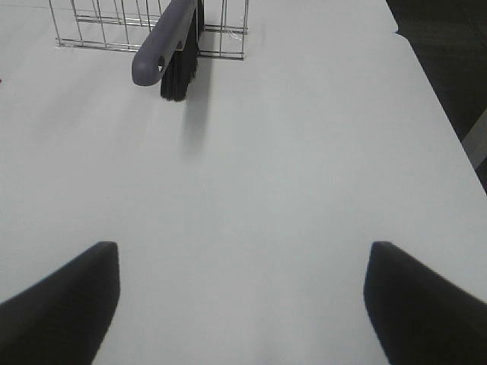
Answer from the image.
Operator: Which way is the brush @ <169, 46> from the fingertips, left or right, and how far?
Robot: 2.8 inches left
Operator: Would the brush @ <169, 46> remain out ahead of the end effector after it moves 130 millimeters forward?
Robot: yes
